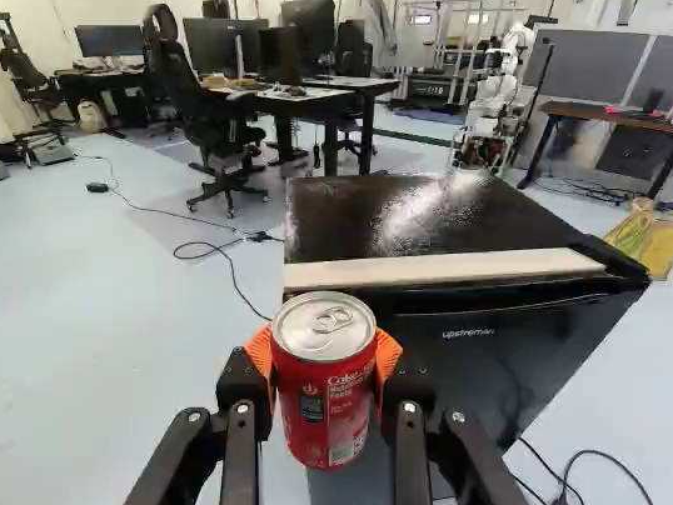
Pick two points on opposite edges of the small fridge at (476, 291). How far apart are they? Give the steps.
True size ≈ 57.7 cm
Endpoints: (337, 176), (574, 372)
Size in the image = √((574 − 337)² + (372 − 176)²) = 308 px
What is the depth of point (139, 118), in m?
4.672
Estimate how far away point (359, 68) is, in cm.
264.7
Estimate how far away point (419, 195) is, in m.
0.603
